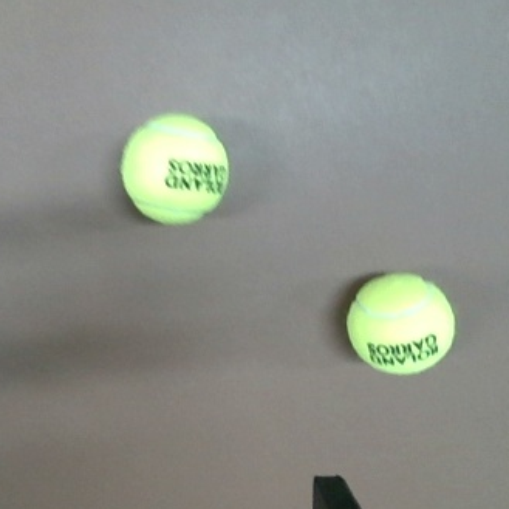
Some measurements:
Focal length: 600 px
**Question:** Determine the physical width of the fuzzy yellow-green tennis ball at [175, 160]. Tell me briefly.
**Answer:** About 6.6 cm.

